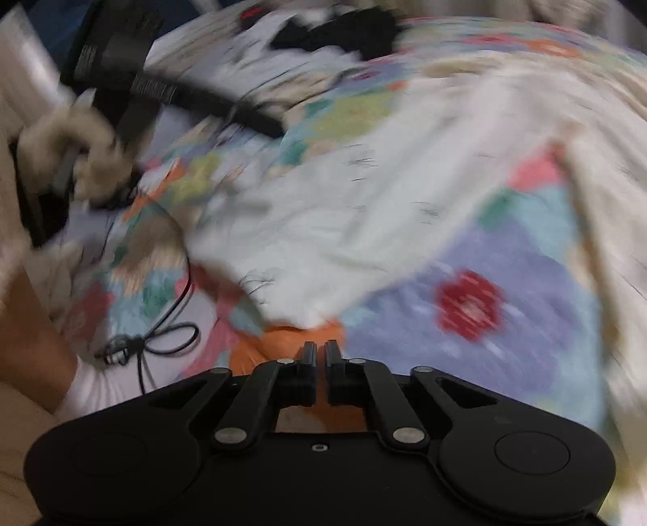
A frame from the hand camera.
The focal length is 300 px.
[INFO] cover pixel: (525, 258)
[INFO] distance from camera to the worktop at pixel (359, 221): No worktop in view
